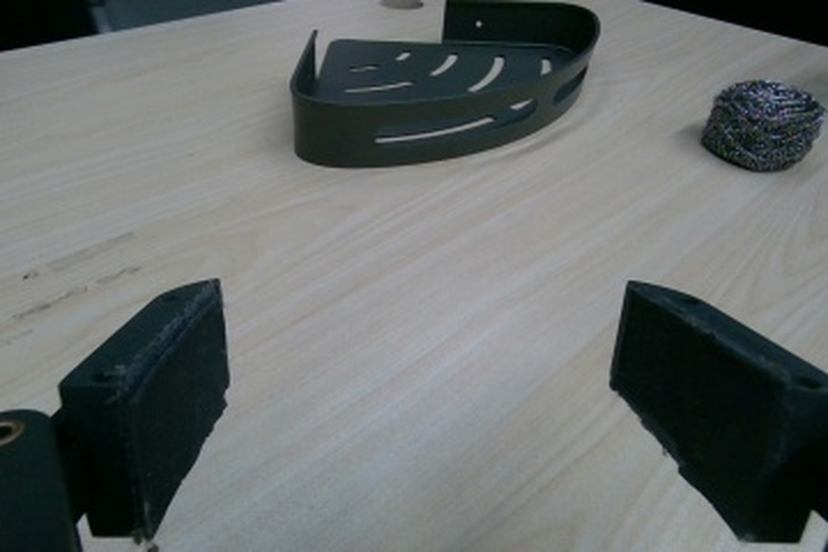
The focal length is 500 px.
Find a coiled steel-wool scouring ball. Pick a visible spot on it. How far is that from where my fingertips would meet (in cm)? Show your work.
Where the fingertips would meet: at (419, 309), depth ~ 11.4 cm
Coiled steel-wool scouring ball: at (762, 132), depth ~ 29.7 cm
Ahead = object depth - fingertip depth = 29.7 - 11.4 = 18.3 cm
Right of the fingertips ~ 22.2 cm
Down from the fingertips ~ -9.4 cm
Straight-line distance = sqrt(ahead**2 + right**2 + down**2) = sqrt(18.3**2 + 22.2**2 + (-9.4)**2) = 30.3 cm
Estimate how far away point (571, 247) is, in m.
0.253
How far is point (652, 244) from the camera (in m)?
0.257
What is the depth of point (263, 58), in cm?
42.2
